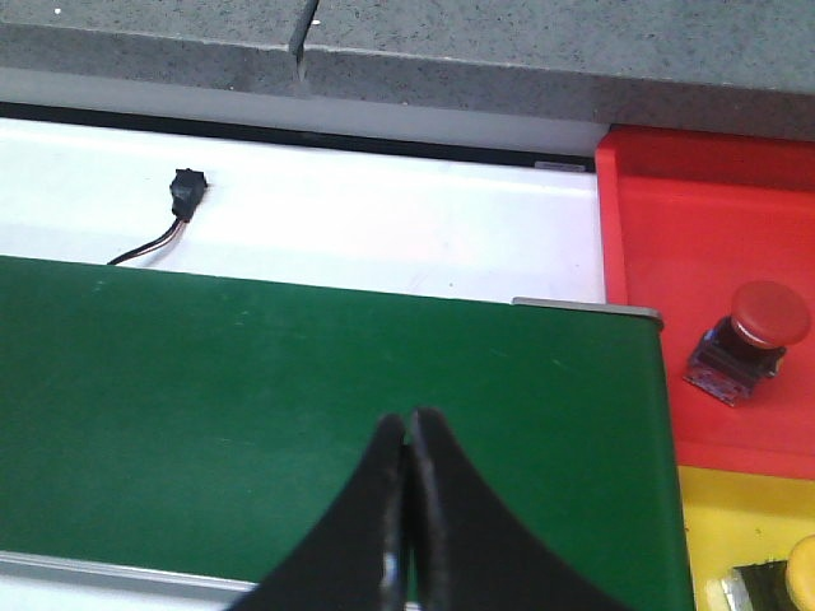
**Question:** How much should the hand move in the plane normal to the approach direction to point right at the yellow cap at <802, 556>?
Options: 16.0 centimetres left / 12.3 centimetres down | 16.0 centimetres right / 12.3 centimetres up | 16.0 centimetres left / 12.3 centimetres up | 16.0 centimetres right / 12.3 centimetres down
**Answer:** 16.0 centimetres right / 12.3 centimetres down

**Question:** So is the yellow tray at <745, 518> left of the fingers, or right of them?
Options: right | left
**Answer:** right

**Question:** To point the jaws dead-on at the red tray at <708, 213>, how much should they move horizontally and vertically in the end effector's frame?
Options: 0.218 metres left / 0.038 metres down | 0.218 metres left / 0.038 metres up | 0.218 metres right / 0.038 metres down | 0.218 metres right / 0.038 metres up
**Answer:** 0.218 metres right / 0.038 metres down

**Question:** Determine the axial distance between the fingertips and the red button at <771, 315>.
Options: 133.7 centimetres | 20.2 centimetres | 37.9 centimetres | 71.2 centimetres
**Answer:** 20.2 centimetres

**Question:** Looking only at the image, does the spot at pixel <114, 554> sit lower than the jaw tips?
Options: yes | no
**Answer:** yes

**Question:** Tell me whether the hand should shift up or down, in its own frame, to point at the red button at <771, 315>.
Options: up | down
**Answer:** down

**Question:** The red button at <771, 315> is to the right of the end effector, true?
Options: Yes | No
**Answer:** Yes

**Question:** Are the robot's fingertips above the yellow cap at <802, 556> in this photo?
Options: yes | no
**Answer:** yes

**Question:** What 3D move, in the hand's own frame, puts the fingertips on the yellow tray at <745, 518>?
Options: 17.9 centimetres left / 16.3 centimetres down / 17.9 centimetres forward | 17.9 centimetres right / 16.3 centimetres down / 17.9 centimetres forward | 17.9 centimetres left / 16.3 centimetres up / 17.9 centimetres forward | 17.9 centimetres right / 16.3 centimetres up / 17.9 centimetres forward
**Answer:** 17.9 centimetres right / 16.3 centimetres down / 17.9 centimetres forward

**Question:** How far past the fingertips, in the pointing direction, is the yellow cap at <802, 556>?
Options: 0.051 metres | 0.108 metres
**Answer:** 0.108 metres

